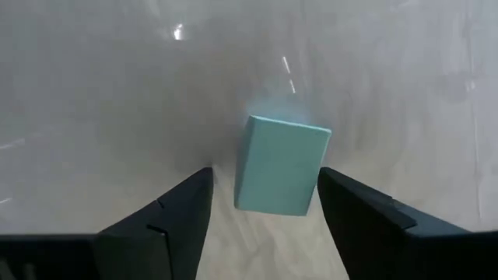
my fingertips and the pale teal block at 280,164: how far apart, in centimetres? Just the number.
1.6
